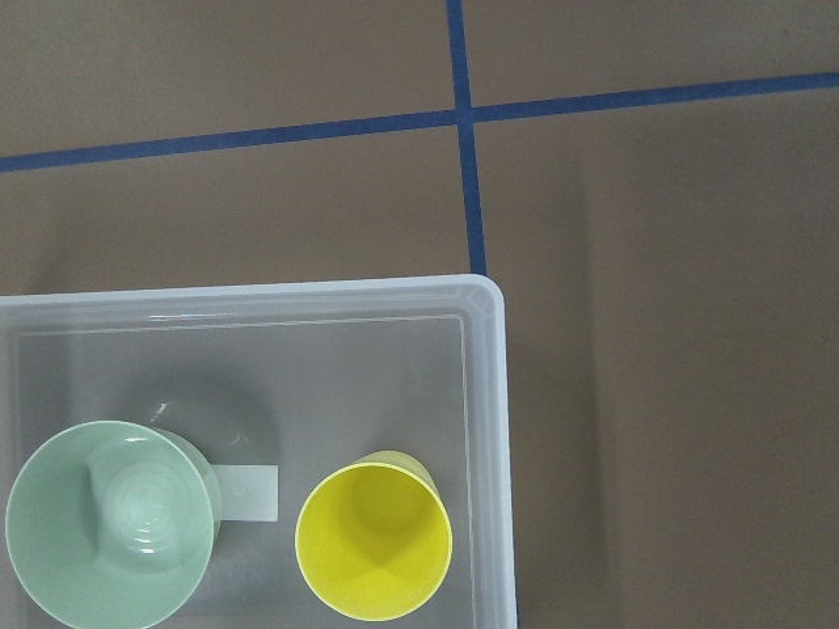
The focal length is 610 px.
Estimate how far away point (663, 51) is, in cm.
38.2
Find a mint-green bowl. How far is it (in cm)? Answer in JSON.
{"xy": [112, 524], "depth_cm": 37.6}
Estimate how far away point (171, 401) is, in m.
0.386
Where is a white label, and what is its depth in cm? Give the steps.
Location: (245, 492)
Edge pixels: (245, 465), (245, 522)
Apparent span = 522 - 465 = 57 px
Physical span ≈ 3.5 cm
Depth = focal length * physical span / apparent span = 610 * 3.5 / 57 = 37.5 cm
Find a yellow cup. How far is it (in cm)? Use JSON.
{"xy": [372, 540], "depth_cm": 36.2}
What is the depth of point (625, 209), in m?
0.381
